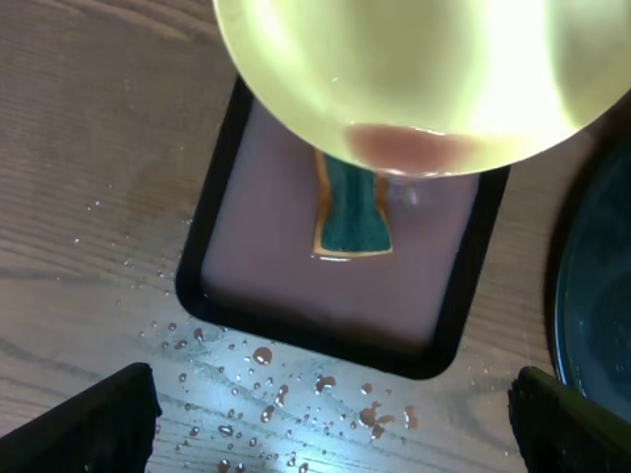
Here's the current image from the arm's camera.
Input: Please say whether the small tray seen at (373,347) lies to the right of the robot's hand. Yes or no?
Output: Yes.
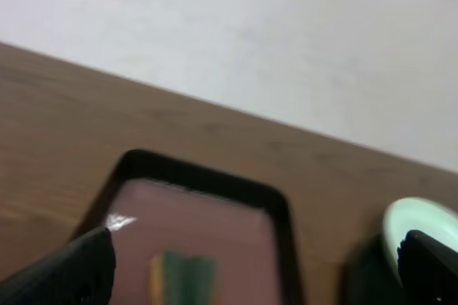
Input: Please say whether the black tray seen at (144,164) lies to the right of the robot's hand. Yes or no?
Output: No.
